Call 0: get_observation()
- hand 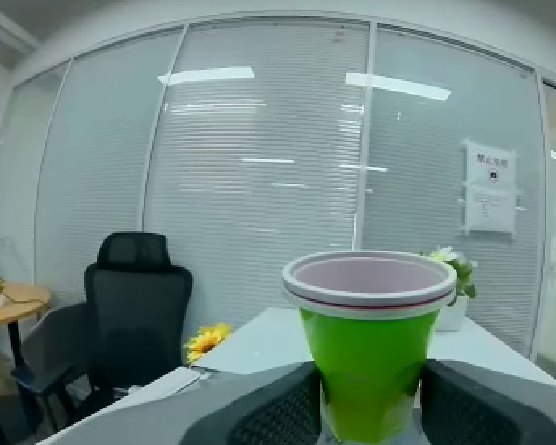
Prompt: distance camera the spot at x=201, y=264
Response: about 1.26 meters

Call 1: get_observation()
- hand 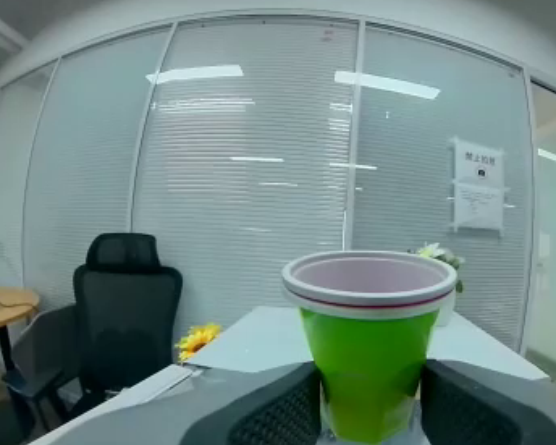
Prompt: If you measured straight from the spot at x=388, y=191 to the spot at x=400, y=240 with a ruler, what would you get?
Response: about 0.25 meters

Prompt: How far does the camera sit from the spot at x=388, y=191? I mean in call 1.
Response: about 1.09 meters

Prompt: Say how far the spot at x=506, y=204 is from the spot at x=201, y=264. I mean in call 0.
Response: about 1.63 meters

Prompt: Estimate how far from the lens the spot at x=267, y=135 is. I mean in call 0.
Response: about 1.23 meters

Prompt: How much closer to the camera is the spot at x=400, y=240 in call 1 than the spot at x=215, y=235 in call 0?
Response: 0.19 meters

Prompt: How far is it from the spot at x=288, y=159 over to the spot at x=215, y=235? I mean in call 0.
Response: about 0.51 meters

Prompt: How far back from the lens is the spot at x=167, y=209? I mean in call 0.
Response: about 1.33 meters

